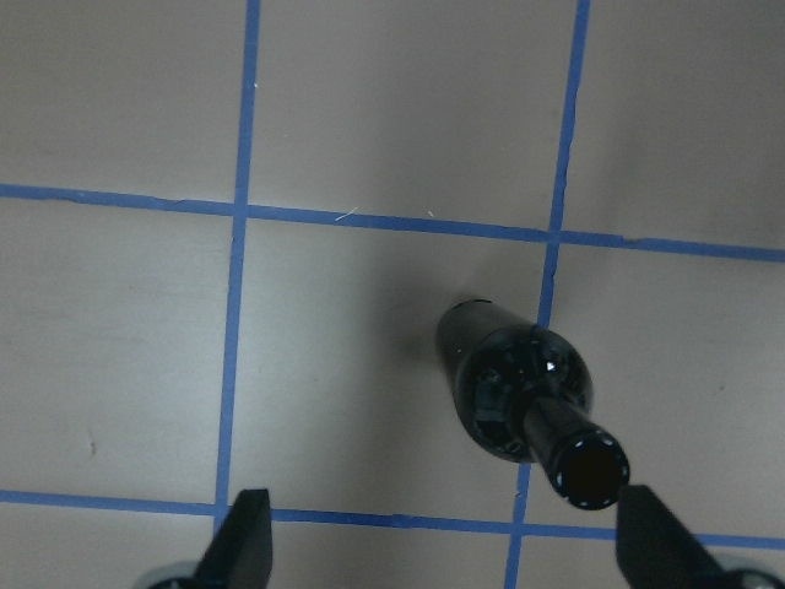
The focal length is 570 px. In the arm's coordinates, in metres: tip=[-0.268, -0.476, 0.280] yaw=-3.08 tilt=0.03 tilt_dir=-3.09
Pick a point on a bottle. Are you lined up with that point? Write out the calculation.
Bottle: at (519, 379)
Spot straight below the gripper: (401, 331)
Offset right in the picture ≈ 0.051 m
Offset up in the picture ≈ 0.004 m
Picture right, in the arm's axes = (cos(yaw), sin(yaw)) = (cos(-3.08), sin(-3.08)) = (-0.998, -0.062)
Picture up, in the arm's axes = (-sin(yaw), cos(yaw)) = (0.062, -0.998)
Move = offset right × picture right + offset up × picture up = 0.051 × (-0.998, -0.062) + 0.004 × (0.062, -0.998) = (-0.051, -0.007) m
New position = tip + move = (-0.268, -0.476) + (-0.051, -0.007) = (-0.319, -0.483) m
Length of the move = √((-0.051)² + (-0.007)²) = 0.051 m
Lined up (within 0.02 m)? 0.051 ≥ 0.02, so no
